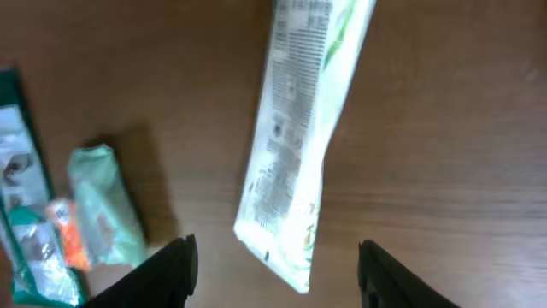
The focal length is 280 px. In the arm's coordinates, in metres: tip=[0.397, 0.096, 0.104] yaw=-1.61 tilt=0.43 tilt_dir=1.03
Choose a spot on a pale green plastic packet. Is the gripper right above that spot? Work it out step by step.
Pale green plastic packet: at (111, 230)
Going straight down, the gripper lands at: (330, 170)
Error right in the picture ≈ -0.183 m
Error up in the picture ≈ -0.069 m
Picture right, in the arm's axes = (cos(yaw), sin(yaw)) = (cos(-1.61), sin(-1.61)) = (-0.039, -0.999)
Picture up, in the arm's axes = (-sin(yaw), cos(yaw)) = (0.999, -0.039)
Move = error right × picture right + error up × picture up = -0.183 × (-0.039, -0.999) + (-0.069) × (0.999, -0.039) = (-0.062, 0.186) m
Target = tip + move = (0.397, 0.096) + (-0.062, 0.186) = (0.335, 0.282) m
Length of the move = √((-0.062)² + 0.186²) = 0.196 m
Lined up (within 0.02 m)? 0.196 ≥ 0.02, so no
